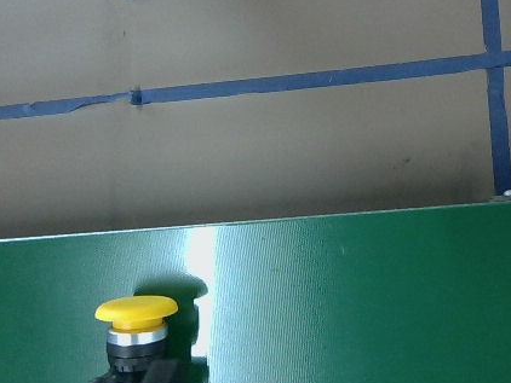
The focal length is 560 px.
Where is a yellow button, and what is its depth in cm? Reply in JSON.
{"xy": [133, 313], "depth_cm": 28.5}
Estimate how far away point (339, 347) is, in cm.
27.7
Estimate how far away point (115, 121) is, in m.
0.389
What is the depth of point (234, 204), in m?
0.366
